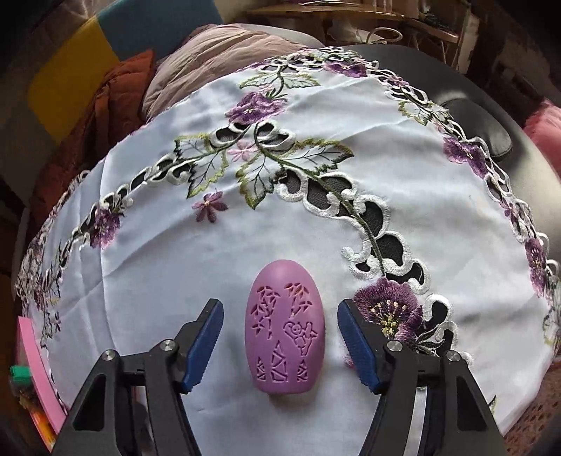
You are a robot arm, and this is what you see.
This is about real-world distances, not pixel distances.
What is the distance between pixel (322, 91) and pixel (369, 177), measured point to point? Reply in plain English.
Around 12.8cm.

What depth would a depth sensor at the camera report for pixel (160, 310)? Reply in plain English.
That's 13.8cm.

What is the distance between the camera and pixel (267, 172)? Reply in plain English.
Approximately 16.2cm.

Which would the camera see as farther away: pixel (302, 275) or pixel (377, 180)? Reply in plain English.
It would be pixel (377, 180).

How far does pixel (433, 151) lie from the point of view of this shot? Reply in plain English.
It's 14.5cm away.

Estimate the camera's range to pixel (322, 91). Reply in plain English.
Pixel (322, 91) sits about 19.0cm away.

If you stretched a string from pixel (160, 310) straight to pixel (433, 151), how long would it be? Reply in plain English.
Close to 26.4cm.

